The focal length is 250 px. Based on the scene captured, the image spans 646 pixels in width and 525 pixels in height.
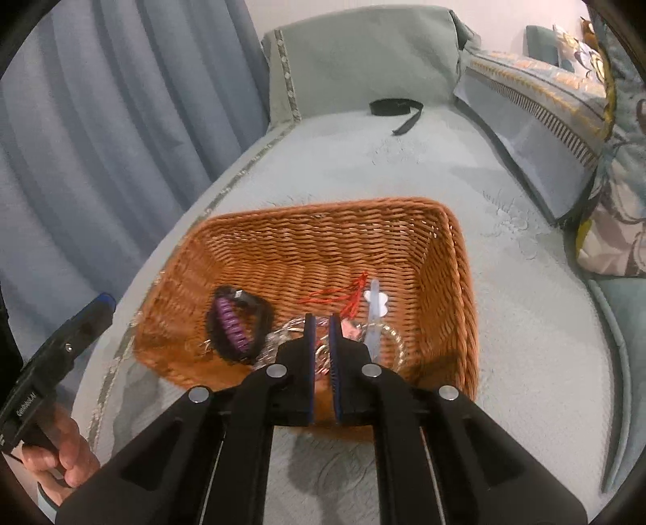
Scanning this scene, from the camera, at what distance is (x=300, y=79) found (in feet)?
2.612

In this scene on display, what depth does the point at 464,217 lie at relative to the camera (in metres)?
0.284

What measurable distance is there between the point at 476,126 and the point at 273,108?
30.70 inches

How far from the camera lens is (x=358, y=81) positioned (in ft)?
2.448

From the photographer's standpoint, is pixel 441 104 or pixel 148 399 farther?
pixel 441 104

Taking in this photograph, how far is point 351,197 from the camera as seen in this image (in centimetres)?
36.6

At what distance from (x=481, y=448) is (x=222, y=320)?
18.8 centimetres

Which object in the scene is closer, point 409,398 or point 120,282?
point 409,398

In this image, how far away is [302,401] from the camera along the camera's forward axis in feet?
0.223

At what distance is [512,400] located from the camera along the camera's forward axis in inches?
5.24

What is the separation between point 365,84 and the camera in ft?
2.446

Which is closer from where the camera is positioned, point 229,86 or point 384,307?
point 384,307

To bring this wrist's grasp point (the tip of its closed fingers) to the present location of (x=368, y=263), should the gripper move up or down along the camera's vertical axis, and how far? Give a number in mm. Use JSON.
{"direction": "up", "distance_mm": 35}

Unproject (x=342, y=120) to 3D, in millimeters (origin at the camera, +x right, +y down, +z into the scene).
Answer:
(69, -478, 737)

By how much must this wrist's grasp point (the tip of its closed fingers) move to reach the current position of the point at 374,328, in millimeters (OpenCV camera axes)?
(39, 14, 54)

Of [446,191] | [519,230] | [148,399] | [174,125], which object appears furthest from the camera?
[174,125]

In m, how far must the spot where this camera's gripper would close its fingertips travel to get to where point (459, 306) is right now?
0.085

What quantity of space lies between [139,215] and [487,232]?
74.3cm

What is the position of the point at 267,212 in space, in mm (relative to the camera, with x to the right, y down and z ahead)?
(-59, -55, 264)

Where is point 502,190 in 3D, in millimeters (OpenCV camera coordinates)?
(290, -116, 312)

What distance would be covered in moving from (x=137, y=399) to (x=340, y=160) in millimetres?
531

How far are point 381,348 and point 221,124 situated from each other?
82.5 centimetres

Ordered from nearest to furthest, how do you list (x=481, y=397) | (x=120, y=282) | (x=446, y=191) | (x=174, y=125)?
(x=481, y=397), (x=446, y=191), (x=120, y=282), (x=174, y=125)

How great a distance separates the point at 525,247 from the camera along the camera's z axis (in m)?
0.230

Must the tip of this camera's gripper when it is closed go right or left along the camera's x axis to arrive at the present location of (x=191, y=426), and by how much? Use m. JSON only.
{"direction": "left", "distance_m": 0.036}

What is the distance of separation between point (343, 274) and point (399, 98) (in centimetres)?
83.0

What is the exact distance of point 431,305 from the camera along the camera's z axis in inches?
7.24
